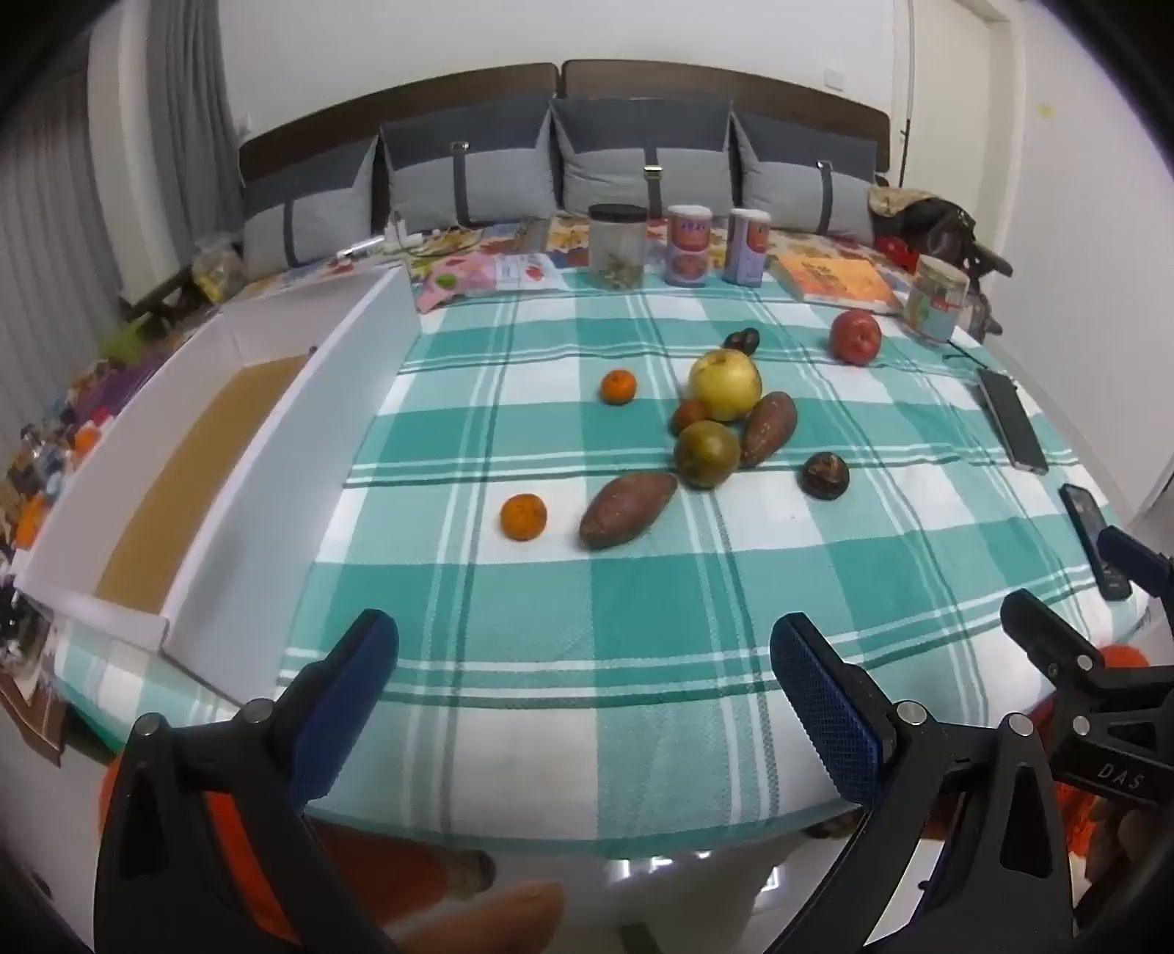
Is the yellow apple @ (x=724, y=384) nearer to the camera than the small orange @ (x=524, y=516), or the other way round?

the small orange

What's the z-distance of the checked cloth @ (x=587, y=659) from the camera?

243 millimetres

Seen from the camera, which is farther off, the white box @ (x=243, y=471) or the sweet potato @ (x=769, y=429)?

the sweet potato

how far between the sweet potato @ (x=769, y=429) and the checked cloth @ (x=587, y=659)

223 millimetres

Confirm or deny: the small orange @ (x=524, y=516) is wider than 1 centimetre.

yes

